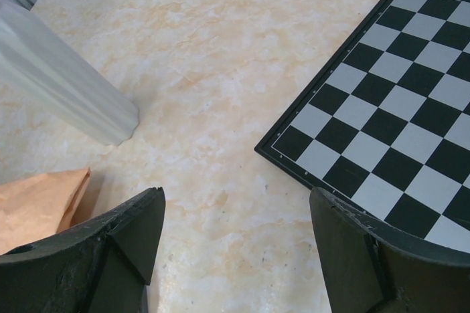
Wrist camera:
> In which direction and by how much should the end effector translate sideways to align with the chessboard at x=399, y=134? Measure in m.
0.171 right
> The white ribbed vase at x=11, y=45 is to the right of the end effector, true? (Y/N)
N
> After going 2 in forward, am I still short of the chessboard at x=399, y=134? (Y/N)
Y
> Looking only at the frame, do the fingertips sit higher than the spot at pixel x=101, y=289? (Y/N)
Y
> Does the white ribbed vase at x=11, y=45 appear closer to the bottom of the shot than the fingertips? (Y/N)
N
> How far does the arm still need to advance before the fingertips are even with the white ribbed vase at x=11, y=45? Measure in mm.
187
